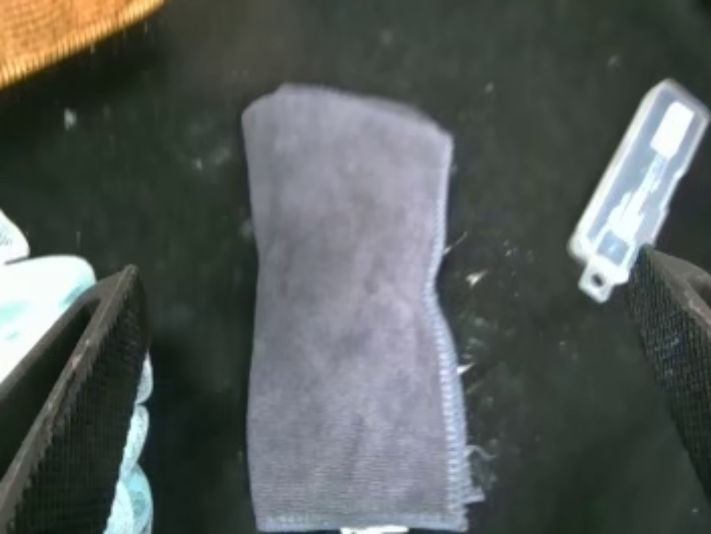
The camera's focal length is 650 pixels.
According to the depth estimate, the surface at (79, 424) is 3.4 inches from the camera.
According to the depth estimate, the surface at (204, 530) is 9.4 inches from the camera.
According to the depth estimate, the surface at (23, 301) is 6.7 inches from the camera.
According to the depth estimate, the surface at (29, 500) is 2.8 inches from the camera.
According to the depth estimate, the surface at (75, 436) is 3.3 inches from the camera.
